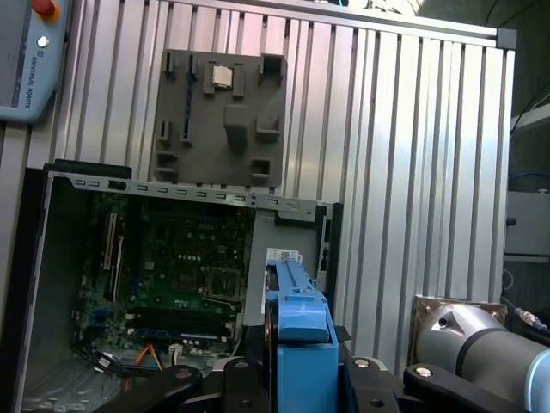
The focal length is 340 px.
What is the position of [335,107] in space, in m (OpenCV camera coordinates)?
(0.108, -0.176, 0.585)

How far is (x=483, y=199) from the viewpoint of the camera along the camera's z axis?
597mm

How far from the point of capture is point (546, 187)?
1.533 m

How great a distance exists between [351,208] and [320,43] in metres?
0.291

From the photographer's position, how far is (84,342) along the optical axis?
497 millimetres

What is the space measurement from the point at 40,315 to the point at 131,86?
368mm

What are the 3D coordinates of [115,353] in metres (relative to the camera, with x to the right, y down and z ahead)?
(-0.237, 0.215, 0.509)

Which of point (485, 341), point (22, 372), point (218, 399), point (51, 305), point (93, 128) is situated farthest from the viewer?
point (93, 128)

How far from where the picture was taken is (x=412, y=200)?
23.15 inches

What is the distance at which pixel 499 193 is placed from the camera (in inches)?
23.62

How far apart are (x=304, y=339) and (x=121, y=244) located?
404 mm

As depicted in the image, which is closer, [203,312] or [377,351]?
[203,312]

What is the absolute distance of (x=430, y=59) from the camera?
0.604 meters

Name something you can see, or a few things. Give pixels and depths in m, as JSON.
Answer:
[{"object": "disk", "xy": [296, 310], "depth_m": 0.129}]

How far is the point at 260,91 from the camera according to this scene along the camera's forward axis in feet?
1.853

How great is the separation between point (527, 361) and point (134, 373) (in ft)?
1.627

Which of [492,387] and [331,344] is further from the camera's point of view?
[492,387]

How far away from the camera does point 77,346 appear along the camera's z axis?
0.484 meters
